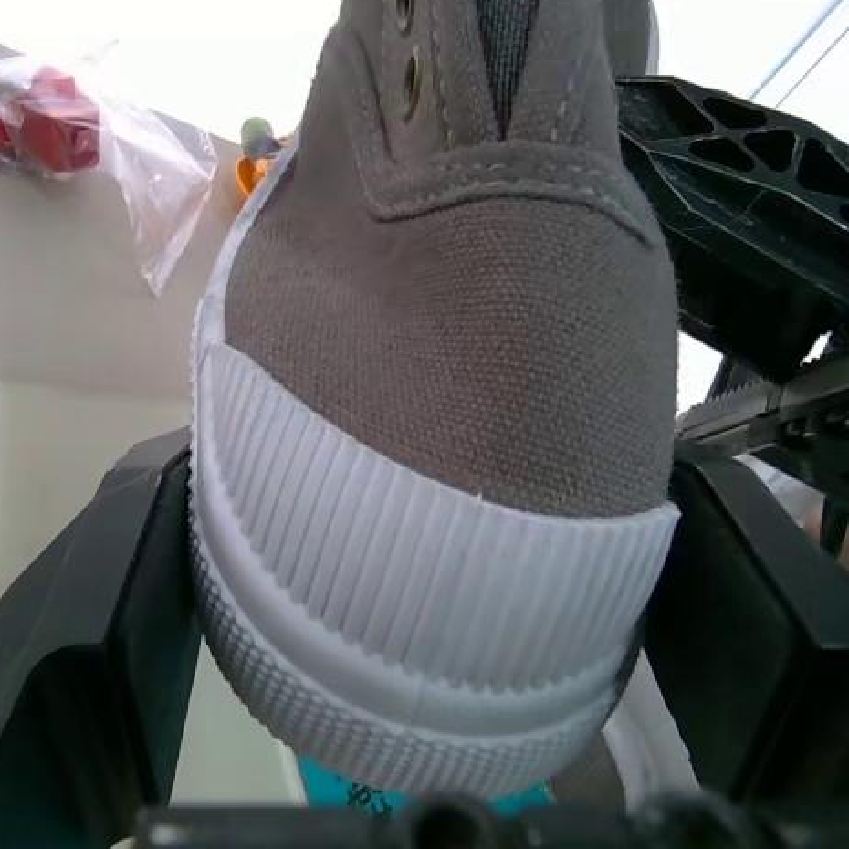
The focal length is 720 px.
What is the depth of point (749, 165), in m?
0.11
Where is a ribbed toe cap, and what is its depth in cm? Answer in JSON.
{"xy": [435, 576], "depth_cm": 6.1}
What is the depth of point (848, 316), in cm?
10.8
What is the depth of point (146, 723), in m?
0.07
